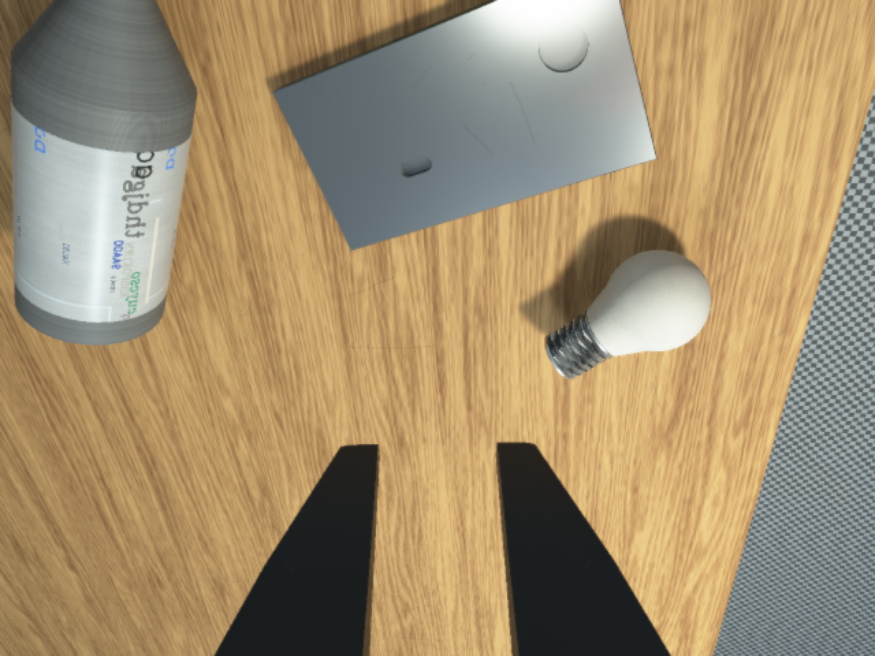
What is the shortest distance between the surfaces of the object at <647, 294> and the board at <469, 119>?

About 39 mm.

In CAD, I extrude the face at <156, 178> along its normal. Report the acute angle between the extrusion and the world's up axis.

About 66°.

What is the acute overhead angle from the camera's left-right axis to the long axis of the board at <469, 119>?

About 22°.

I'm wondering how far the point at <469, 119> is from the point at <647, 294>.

About 107 mm.

